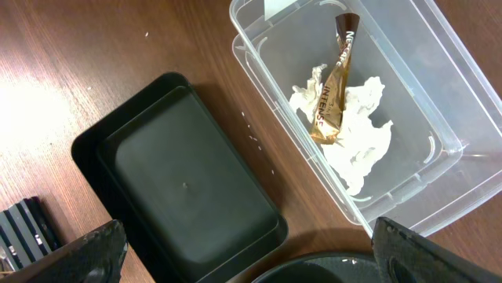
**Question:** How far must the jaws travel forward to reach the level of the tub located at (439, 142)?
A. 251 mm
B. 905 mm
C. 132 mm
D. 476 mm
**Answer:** A. 251 mm

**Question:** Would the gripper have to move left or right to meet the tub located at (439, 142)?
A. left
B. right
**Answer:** B. right

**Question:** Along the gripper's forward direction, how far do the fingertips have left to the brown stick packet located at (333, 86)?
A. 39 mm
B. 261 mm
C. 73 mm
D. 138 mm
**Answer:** B. 261 mm

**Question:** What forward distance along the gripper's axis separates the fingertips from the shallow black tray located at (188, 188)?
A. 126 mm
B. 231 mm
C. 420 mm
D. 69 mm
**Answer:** B. 231 mm

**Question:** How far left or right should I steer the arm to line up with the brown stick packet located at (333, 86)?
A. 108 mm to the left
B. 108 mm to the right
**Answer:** B. 108 mm to the right

